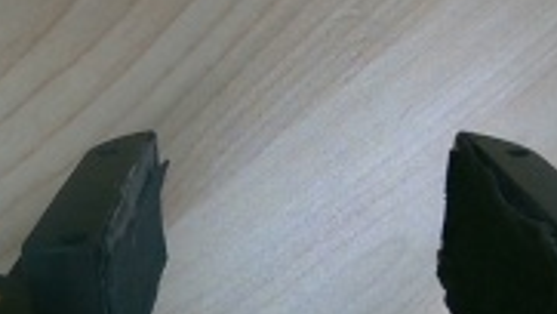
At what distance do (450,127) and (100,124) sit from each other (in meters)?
0.105

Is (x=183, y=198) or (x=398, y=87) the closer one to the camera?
(x=183, y=198)

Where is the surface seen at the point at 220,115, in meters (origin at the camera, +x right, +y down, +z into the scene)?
(-0.016, -0.011, 0.189)

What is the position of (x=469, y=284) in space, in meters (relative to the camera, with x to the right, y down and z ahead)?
(0.030, 0.020, 0.105)

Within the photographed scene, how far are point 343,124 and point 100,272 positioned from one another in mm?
129

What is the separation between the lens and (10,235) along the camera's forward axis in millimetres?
171

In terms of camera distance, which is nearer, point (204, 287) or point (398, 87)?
point (204, 287)

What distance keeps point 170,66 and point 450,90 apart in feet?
0.283

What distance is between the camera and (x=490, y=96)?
21.3 cm

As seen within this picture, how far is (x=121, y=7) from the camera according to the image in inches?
7.21

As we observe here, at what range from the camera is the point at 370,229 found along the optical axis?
19.9 cm

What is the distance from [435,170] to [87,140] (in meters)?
0.103

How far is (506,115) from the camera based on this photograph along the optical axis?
0.704ft

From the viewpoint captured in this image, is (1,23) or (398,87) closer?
(1,23)

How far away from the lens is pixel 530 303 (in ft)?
0.278

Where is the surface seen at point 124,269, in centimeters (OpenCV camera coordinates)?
(-2.0, 1.5, 8.7)

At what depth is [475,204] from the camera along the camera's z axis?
4.06 inches

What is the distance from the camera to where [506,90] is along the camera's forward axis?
215 mm

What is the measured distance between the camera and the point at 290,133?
0.637ft

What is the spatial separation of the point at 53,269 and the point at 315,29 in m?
0.135

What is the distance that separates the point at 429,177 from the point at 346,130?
0.099 ft
